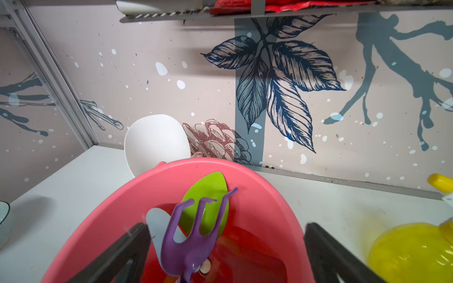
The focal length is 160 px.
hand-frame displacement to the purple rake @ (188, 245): 44 mm left; 89 mm down; 47 mm forward
